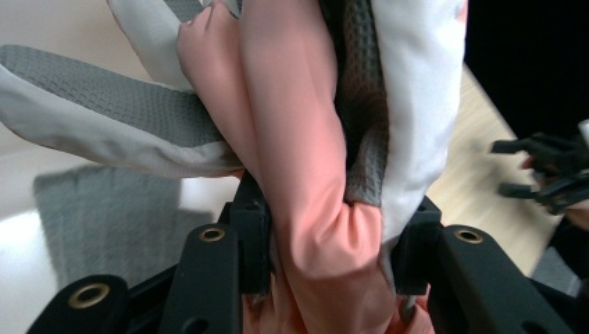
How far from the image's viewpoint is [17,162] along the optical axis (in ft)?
0.697

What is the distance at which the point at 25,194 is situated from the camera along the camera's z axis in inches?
8.18

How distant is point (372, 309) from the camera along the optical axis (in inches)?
3.00

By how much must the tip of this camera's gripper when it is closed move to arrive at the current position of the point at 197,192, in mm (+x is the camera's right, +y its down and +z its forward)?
(-93, 14, 146)

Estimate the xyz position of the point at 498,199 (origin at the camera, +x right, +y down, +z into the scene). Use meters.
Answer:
(0.326, 0.052, 0.479)

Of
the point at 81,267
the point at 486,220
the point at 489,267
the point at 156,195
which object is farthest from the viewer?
the point at 486,220

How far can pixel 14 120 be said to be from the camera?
0.231 ft

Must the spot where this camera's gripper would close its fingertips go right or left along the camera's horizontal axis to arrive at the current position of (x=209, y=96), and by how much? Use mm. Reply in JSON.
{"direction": "left", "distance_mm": 33}

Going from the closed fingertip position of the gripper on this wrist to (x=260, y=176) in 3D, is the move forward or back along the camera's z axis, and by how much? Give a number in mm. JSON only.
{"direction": "back", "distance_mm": 33}

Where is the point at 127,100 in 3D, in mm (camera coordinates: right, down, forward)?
(-47, -19, 84)

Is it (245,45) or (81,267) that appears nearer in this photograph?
(245,45)

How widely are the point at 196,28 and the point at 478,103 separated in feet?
2.057

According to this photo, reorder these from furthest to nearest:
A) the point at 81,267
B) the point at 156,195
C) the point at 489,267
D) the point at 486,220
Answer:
the point at 486,220, the point at 156,195, the point at 81,267, the point at 489,267

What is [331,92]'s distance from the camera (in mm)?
73

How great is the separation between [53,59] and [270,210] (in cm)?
6.9

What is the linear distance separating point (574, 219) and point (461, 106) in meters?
0.242

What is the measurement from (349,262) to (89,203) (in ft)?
0.728

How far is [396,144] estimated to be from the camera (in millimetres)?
67

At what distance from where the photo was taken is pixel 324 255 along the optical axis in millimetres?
70

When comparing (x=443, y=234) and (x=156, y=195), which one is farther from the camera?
(x=156, y=195)

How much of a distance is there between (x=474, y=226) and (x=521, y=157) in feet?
0.802

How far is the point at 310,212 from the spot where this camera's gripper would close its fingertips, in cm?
4.3

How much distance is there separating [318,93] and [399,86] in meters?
0.018

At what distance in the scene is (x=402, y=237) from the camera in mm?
76

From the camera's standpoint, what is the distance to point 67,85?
76mm

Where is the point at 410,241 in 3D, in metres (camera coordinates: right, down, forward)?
(0.029, 0.019, 0.076)

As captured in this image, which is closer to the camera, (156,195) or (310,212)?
(310,212)
